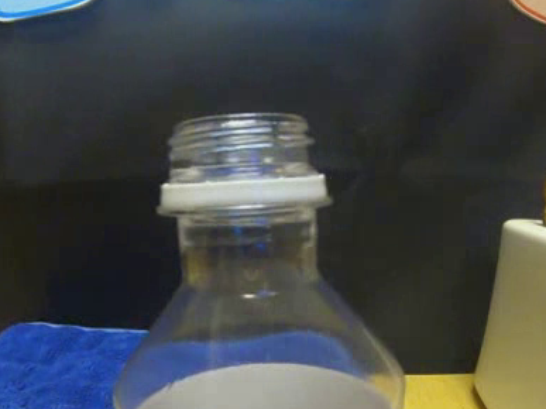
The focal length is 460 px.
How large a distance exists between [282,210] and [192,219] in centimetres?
1.8

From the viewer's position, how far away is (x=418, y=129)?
1.143ft

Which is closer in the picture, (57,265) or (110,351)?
(110,351)

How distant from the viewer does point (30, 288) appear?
1.156 feet

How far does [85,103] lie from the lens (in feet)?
1.090

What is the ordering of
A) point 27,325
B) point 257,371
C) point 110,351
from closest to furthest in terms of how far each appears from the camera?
point 257,371, point 110,351, point 27,325

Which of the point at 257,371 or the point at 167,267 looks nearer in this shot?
the point at 257,371

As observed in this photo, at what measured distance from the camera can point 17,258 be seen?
0.348 metres

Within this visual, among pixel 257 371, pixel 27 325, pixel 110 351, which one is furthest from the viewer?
pixel 27 325

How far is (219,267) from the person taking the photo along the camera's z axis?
0.090 m

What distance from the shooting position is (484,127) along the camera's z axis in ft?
1.154

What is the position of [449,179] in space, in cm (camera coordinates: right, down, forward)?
(14.5, -2.8, 35.3)

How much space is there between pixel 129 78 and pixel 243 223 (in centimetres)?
29.1

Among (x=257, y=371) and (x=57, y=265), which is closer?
(x=257, y=371)

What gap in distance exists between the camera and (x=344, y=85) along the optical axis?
34.1 cm

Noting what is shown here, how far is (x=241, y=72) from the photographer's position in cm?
33.6

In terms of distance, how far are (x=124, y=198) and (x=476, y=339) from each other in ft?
1.103

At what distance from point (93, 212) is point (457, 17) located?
363 mm

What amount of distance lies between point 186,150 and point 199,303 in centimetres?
3.7

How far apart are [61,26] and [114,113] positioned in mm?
111

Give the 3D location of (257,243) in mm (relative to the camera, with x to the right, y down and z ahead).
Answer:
(-3, 9, 90)

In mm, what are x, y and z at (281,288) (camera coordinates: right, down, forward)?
(2, 19, 90)

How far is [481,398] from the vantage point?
0.290 metres
